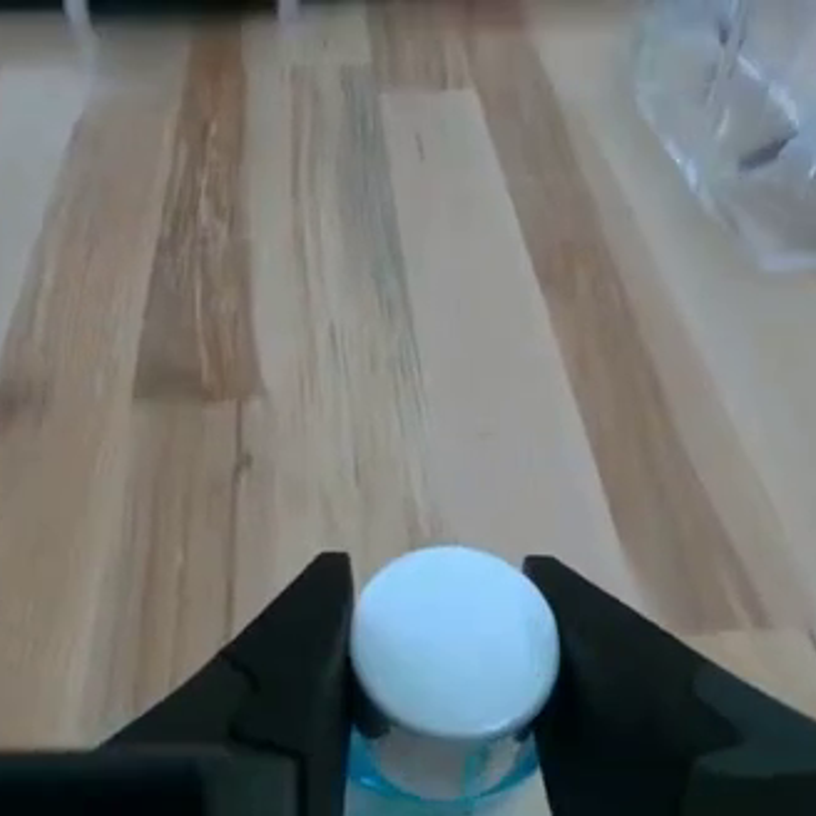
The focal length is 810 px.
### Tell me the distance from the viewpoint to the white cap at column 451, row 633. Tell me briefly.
Roughly 0.083 m.

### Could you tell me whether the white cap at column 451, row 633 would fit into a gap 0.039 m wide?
yes

